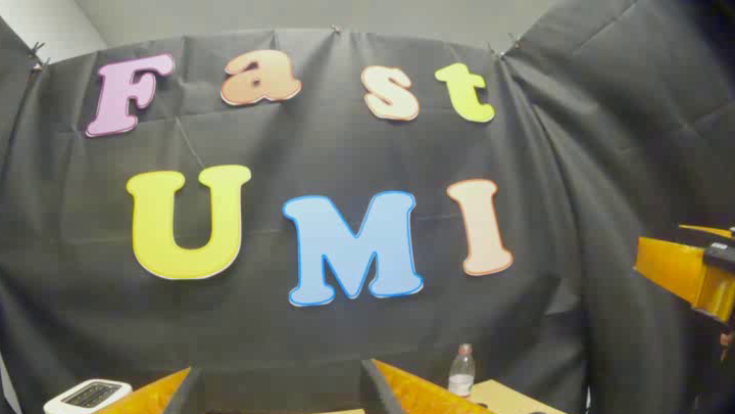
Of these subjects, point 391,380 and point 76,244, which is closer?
point 391,380

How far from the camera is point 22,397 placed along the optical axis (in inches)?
15.34

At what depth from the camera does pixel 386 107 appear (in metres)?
1.040

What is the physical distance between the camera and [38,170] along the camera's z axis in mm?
622

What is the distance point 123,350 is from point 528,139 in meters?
1.545

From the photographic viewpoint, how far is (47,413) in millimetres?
254

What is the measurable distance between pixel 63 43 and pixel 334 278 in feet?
7.234

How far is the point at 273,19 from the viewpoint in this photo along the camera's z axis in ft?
6.601

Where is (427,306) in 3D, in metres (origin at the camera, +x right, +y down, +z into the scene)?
(0.186, 0.315, 0.899)

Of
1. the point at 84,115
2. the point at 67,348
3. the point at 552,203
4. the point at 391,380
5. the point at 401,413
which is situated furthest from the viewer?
the point at 552,203

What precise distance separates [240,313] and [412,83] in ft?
3.343

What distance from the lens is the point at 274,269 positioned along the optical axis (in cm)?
80.8

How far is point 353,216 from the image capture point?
0.914 m

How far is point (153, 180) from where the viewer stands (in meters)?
0.768

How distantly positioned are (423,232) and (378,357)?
0.420 meters

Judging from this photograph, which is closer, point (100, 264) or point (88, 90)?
point (100, 264)

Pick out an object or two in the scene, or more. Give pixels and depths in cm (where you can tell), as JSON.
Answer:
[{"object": "white toaster", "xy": [85, 402], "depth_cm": 35.0}, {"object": "wooden table", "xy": [522, 405]}, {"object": "bottle", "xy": [460, 370], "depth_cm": 69.6}]

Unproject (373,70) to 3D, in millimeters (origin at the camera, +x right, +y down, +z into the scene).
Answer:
(48, -540, 1063)
